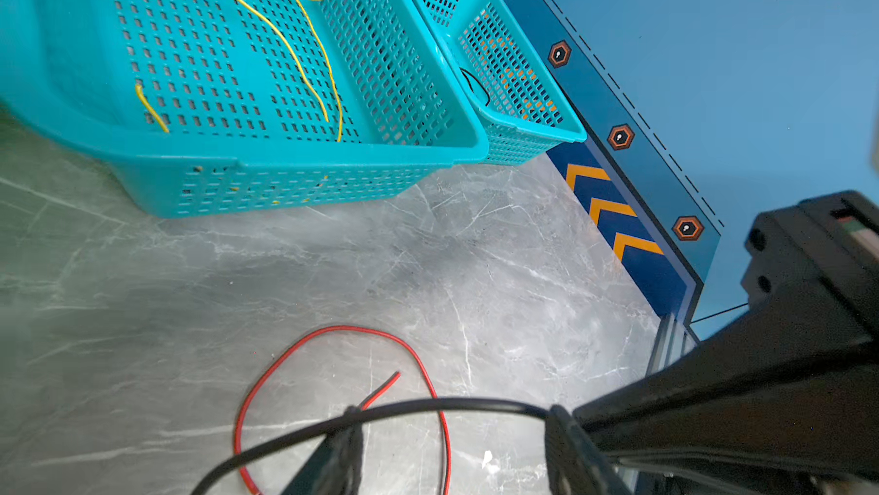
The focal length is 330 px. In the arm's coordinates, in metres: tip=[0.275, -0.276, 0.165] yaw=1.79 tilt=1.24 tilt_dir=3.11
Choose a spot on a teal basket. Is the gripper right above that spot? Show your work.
Teal basket: at (108, 21)
Going straight down, the gripper lands at: (304, 473)
Gap right in the picture ≈ -0.217 m
Gap up in the picture ≈ 0.249 m
Picture right, in the arm's axes = (cos(yaw), sin(yaw)) = (cos(1.79), sin(1.79)) = (-0.217, 0.976)
Picture up, in the arm's axes = (-sin(yaw), cos(yaw)) = (-0.976, -0.217)
Move = gap right · picture right + gap up · picture up = -0.217 · (-0.217, 0.976) + 0.249 · (-0.976, -0.217) = (-0.196, -0.266) m
Target = tip + move = (0.275, -0.276) + (-0.196, -0.266) = (0.079, -0.542) m
Length of the move = √((-0.196)² + (-0.266)²) = 0.330 m
Lined up (within 0.02 m)? 0.330 ≥ 0.02, so no
